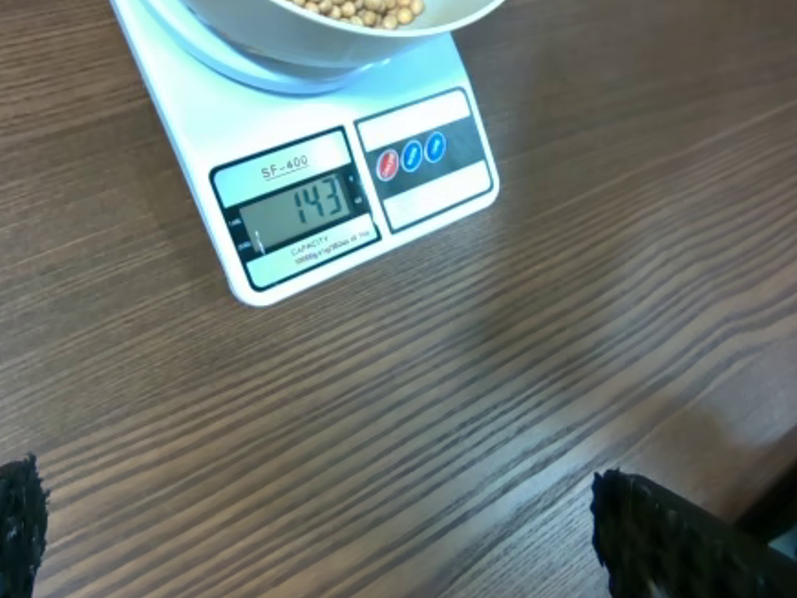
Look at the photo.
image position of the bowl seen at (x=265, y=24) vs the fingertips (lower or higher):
Higher
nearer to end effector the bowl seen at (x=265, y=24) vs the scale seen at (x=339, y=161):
The bowl
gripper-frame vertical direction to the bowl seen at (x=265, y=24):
Up
